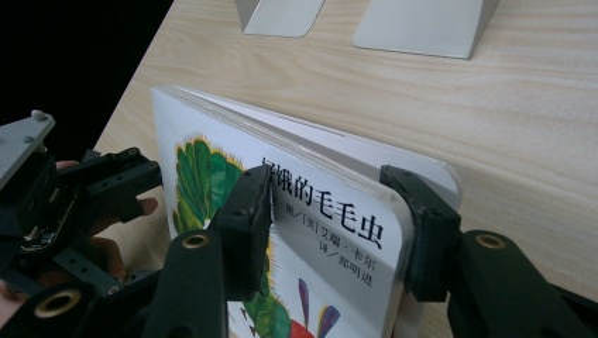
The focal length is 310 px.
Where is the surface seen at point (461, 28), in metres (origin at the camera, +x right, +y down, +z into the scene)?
(0.095, -0.081, 0.177)

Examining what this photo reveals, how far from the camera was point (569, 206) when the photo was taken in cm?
12.7

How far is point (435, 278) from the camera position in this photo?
71 millimetres

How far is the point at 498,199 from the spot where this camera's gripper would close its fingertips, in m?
0.090

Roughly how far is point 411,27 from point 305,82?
81mm

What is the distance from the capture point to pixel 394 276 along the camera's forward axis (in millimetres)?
74

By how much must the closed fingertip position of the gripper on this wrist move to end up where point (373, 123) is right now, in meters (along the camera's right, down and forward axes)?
(0.038, -0.035, 0.079)

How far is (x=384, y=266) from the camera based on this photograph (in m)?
0.075

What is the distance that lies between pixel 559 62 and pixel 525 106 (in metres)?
0.025

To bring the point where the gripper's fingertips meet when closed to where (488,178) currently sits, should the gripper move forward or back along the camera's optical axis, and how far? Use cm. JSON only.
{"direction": "forward", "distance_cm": 3.4}

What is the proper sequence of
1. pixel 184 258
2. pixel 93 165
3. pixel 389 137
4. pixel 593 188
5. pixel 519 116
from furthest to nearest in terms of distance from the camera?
pixel 93 165, pixel 389 137, pixel 519 116, pixel 593 188, pixel 184 258

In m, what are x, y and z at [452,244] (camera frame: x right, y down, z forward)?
(0.035, 0.017, 0.069)

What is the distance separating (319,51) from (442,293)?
205 mm

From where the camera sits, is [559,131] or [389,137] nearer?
[559,131]

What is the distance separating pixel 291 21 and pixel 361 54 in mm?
88

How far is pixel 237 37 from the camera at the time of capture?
0.307m

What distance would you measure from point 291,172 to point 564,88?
13.8 centimetres

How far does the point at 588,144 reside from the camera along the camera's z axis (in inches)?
5.12

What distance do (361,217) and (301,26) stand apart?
0.732 ft

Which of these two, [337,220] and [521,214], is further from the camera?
[521,214]

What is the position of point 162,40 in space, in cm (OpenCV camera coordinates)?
(-18.1, -17.2, 40.8)

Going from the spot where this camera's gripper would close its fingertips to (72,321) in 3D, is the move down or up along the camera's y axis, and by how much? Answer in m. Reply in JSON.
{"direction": "down", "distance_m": 0.019}

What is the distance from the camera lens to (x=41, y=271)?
0.177 m

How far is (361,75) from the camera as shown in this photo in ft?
0.680

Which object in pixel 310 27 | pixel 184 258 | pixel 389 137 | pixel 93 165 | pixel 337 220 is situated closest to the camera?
pixel 184 258

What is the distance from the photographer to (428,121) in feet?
0.564

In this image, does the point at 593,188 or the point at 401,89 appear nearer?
the point at 593,188
